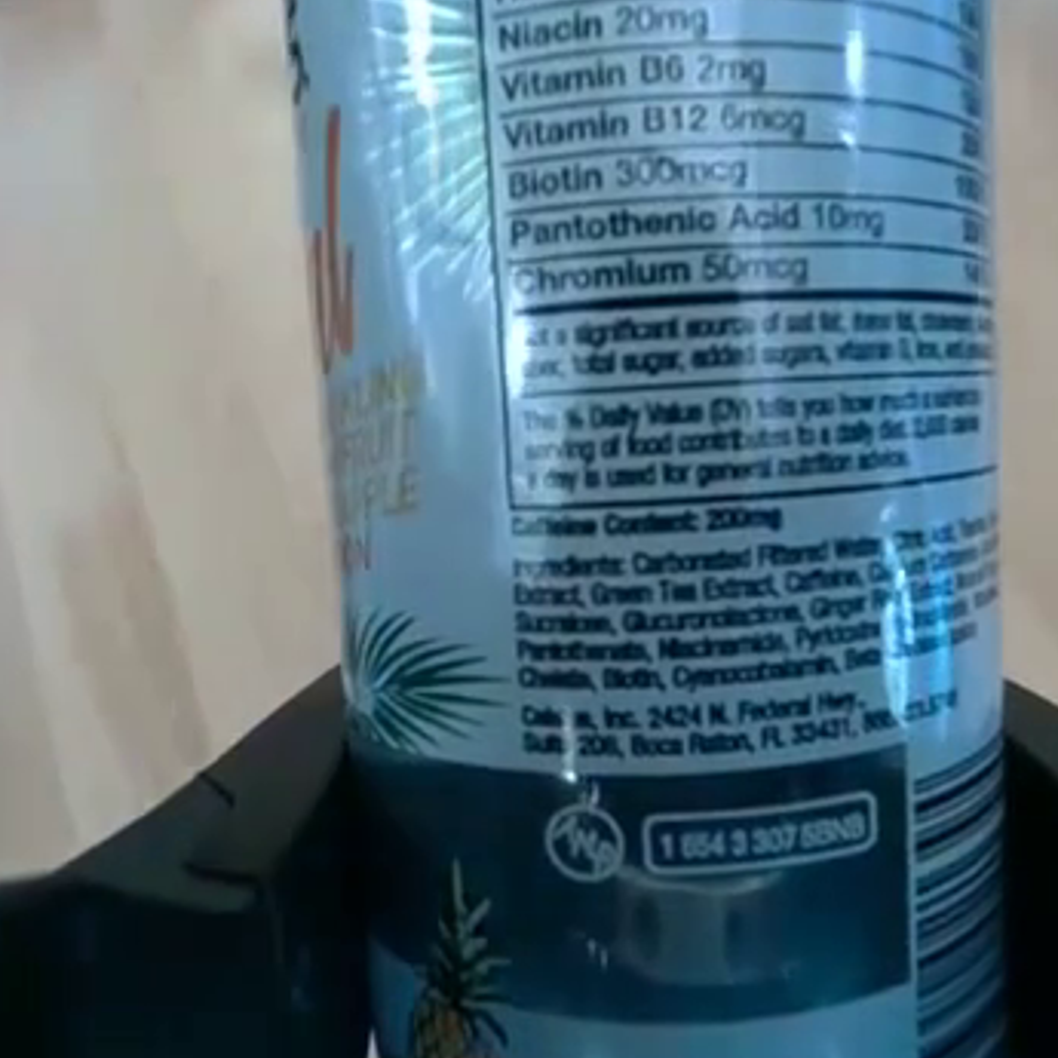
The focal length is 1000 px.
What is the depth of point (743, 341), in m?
0.06
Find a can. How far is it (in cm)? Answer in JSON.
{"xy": [651, 274], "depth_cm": 6.3}
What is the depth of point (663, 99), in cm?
6.3
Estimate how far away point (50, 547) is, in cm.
34.6
